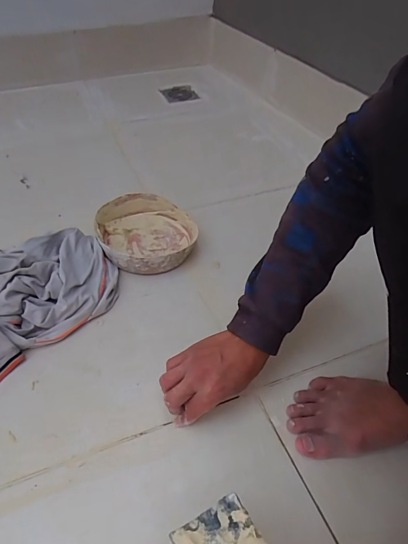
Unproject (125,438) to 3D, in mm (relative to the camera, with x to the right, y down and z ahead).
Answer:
(-100, 213, 417)

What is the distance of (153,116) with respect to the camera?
1.021m

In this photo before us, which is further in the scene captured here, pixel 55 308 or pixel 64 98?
pixel 64 98

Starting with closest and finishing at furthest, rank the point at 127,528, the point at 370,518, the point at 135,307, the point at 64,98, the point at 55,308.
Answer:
the point at 127,528 → the point at 370,518 → the point at 55,308 → the point at 135,307 → the point at 64,98

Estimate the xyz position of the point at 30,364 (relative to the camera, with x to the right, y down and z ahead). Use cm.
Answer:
(-25.0, 13.3, 47.0)

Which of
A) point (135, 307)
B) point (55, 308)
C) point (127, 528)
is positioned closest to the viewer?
point (127, 528)

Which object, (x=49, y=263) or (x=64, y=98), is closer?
(x=49, y=263)

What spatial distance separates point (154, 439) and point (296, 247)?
293 millimetres

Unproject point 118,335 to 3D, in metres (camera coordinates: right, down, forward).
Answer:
(-0.133, 0.100, 0.521)

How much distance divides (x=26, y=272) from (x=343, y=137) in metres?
0.444

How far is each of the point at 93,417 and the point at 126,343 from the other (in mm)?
122

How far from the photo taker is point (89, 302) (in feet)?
1.709

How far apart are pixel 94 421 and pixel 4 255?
0.970 feet

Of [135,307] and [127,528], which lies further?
[135,307]

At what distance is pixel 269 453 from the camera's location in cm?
42.5

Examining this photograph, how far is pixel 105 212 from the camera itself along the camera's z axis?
2.167ft

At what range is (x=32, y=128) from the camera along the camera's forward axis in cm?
92.7

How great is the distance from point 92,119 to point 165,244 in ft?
1.817

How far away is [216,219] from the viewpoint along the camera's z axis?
2.408 feet

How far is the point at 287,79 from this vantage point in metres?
1.075

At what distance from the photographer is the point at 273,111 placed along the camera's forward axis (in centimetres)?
106.2

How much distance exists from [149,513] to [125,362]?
7.76 inches

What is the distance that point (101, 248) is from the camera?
0.593 metres
